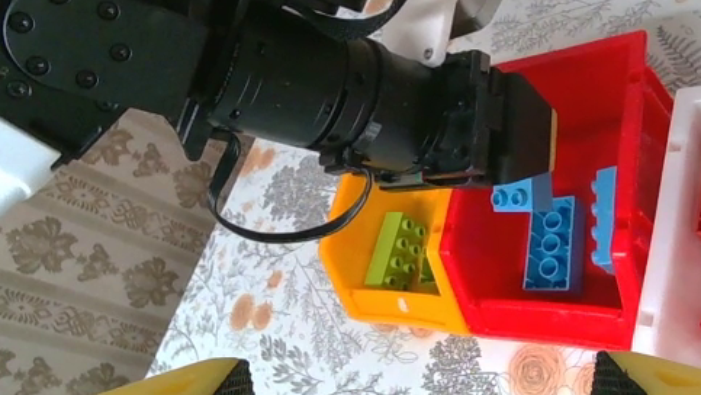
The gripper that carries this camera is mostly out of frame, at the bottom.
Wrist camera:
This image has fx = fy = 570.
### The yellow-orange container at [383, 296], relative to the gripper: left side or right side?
left

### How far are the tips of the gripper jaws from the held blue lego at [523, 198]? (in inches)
~9.7 in

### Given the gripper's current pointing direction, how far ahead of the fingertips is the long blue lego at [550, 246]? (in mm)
~244 mm

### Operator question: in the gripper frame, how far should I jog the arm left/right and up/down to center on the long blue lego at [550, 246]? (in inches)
3.5 in to the right, 5.3 in down

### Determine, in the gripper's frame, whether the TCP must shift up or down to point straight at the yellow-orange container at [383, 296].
down

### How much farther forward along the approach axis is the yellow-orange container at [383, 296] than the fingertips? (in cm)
~26.9 cm

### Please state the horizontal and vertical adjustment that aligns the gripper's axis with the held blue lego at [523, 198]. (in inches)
2.5 in to the right, 3.4 in down

